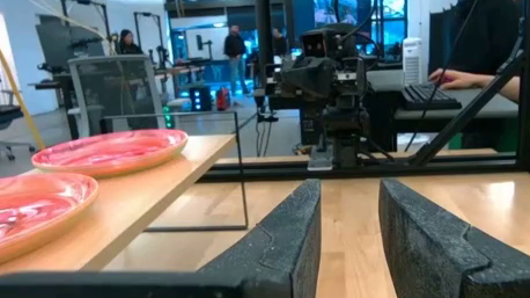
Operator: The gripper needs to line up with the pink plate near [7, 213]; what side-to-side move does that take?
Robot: Left by 257 millimeters.
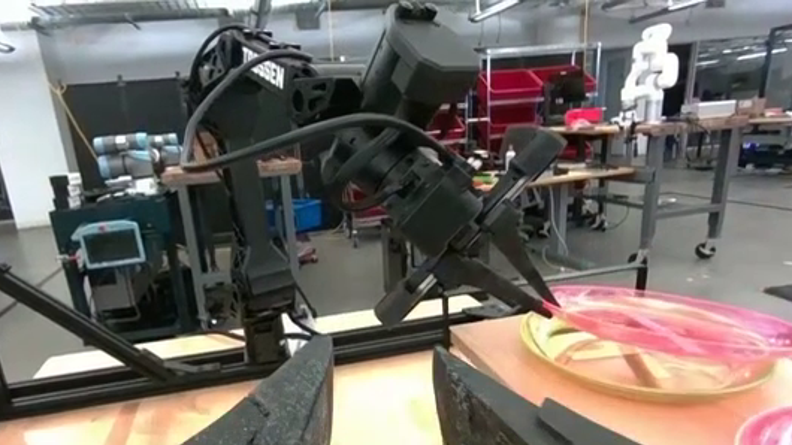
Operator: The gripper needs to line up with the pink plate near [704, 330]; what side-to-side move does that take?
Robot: Right by 262 millimeters.
